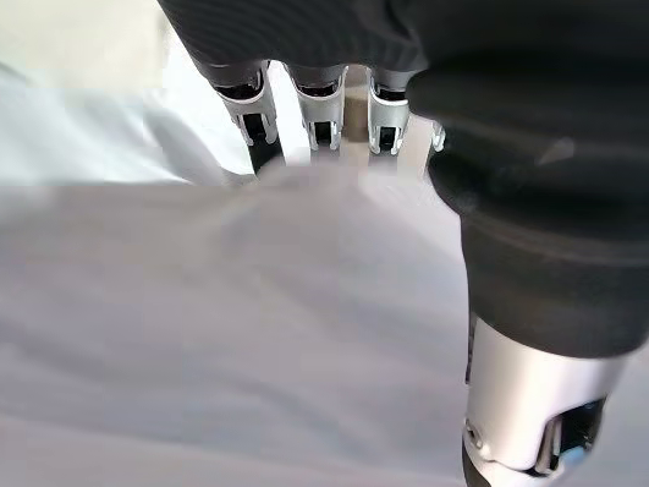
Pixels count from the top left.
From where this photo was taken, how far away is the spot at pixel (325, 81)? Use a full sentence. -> The estimated depth of the spot at pixel (325, 81) from the camera is 13.9 cm.
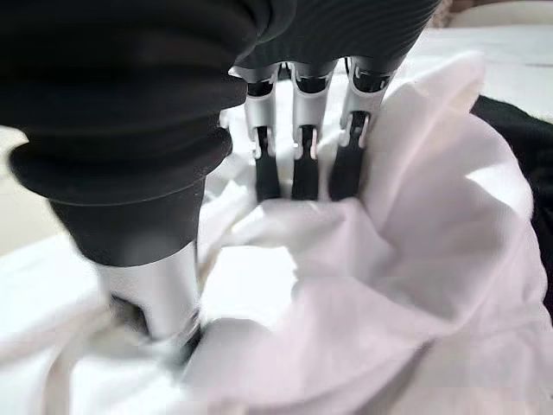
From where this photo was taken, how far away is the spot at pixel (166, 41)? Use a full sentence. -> The estimated depth of the spot at pixel (166, 41) from the camera is 4.2 cm.
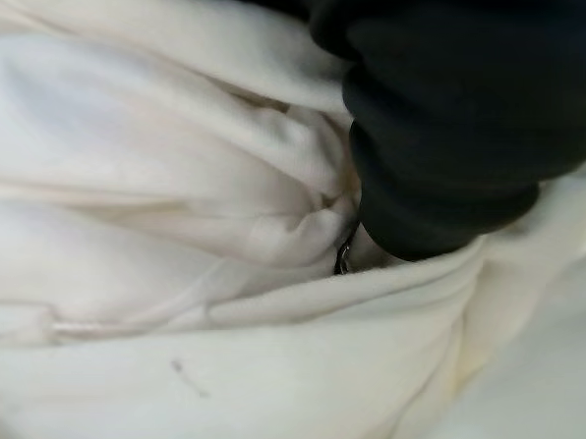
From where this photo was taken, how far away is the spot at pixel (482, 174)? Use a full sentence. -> The estimated depth of the spot at pixel (482, 174) from the camera is 6.0 cm.
